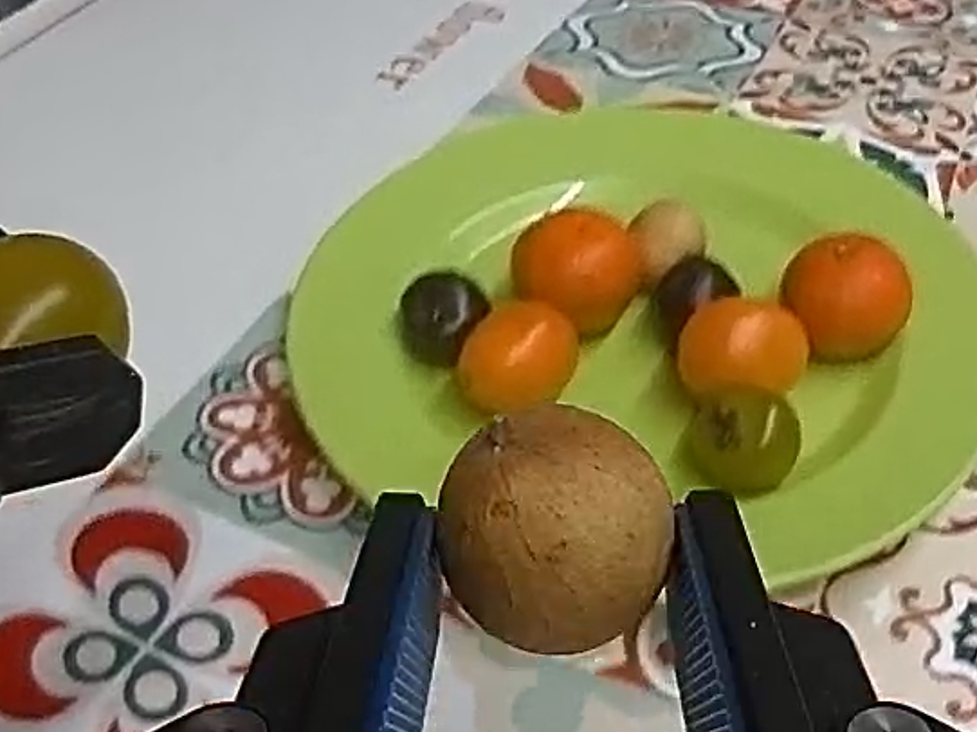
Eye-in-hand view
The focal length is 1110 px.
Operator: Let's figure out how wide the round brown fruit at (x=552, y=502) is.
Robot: 0.9 inches
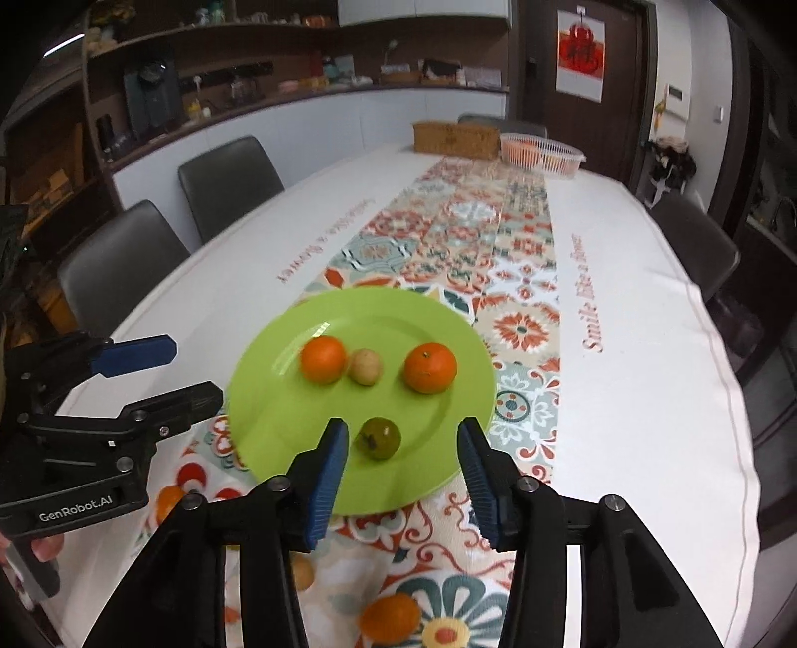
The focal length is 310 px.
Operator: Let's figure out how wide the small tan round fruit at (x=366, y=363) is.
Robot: 1.1 inches
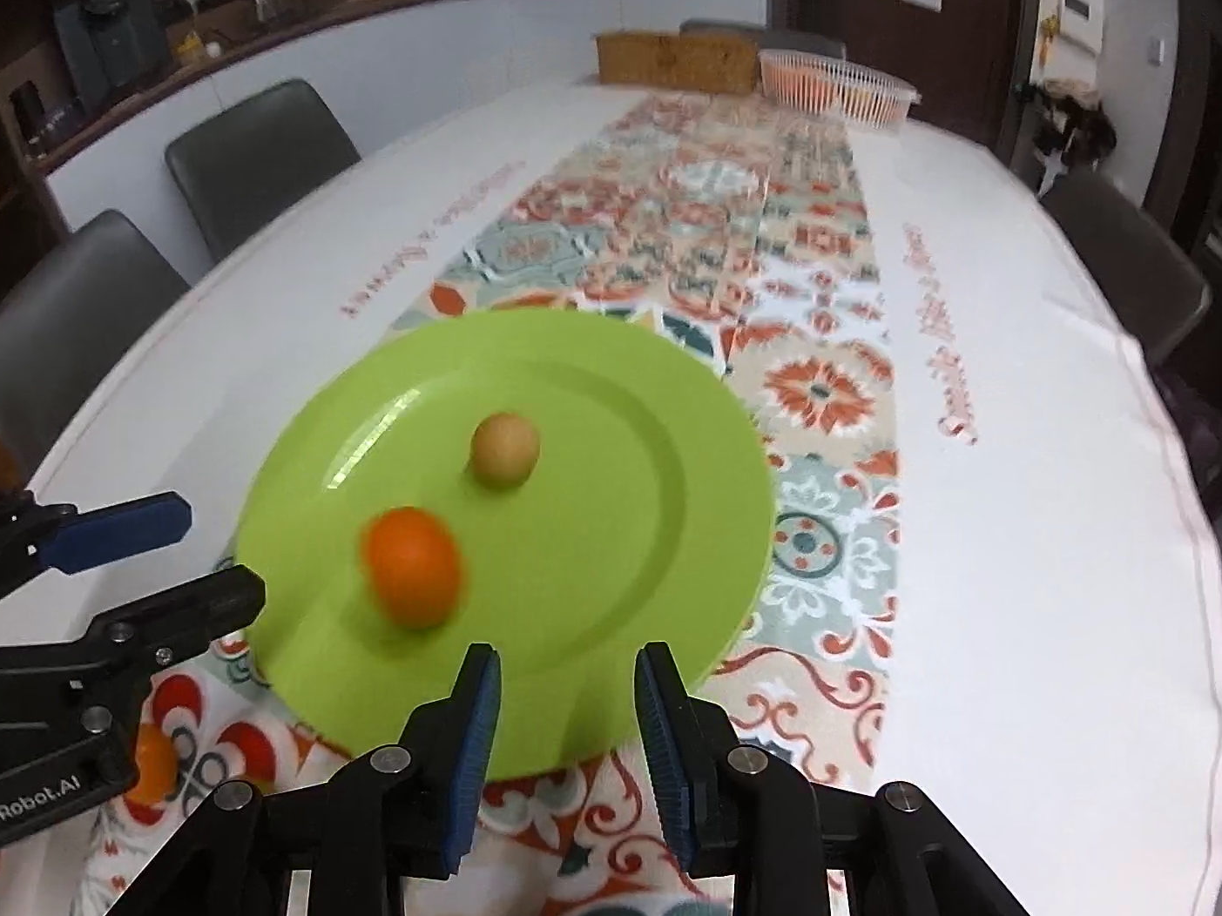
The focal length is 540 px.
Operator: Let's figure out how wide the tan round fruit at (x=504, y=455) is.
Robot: 1.1 inches
